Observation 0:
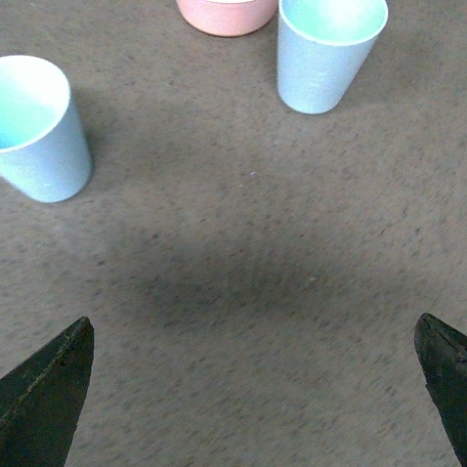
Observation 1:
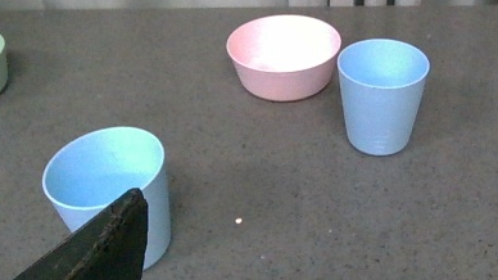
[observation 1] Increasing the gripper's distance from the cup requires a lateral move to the left.
